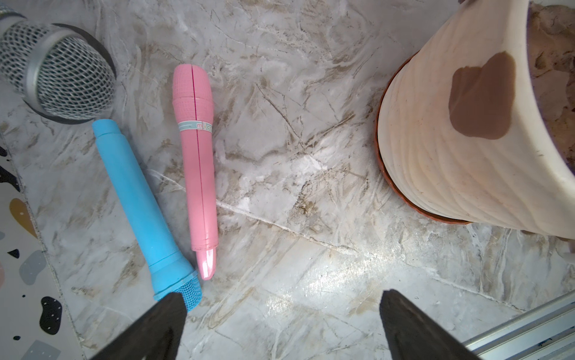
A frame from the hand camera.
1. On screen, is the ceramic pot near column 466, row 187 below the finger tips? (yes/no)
no
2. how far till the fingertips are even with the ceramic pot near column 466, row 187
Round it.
7 centimeters
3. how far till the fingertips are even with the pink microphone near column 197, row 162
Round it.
16 centimeters
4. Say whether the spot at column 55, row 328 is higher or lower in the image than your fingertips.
lower
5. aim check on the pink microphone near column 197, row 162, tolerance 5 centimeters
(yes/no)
no
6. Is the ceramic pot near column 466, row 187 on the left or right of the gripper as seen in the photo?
right
